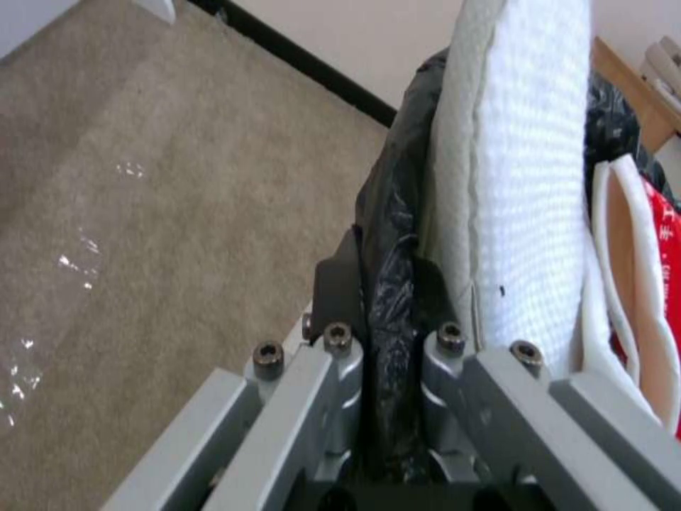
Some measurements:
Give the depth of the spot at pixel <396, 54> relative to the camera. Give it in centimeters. 94.5
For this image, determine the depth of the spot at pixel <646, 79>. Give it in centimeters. 79.8
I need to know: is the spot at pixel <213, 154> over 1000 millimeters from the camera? no
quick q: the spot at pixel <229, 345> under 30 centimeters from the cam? no
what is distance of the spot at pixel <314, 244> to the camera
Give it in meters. 0.679
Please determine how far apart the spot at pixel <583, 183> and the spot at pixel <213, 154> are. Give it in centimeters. 64.7
